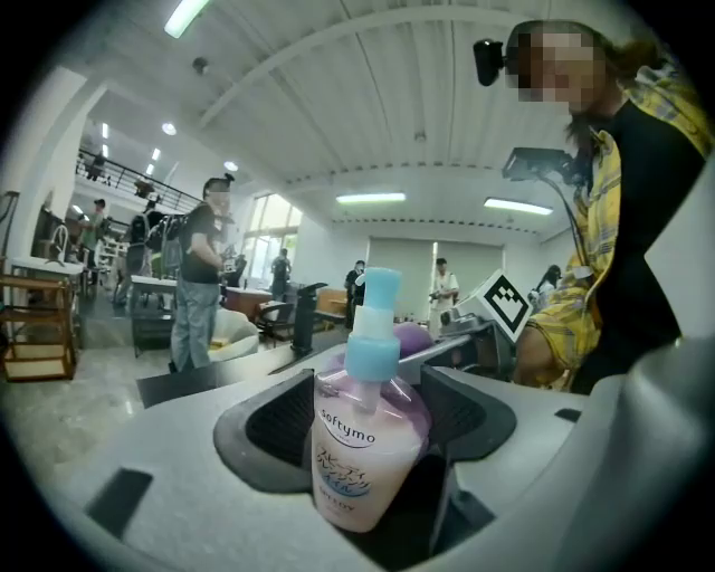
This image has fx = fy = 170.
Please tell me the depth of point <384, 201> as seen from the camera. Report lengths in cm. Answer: Roughly 336.0 cm.
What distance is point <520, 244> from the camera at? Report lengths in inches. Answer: Roughly 128.1 in.
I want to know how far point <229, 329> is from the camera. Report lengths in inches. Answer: Somewhere near 60.3 in.
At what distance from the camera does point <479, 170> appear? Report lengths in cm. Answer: It's roughly 189.7 cm from the lens.
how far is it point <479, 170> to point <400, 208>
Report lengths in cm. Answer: roughly 186.6 cm
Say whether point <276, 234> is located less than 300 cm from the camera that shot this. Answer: No.
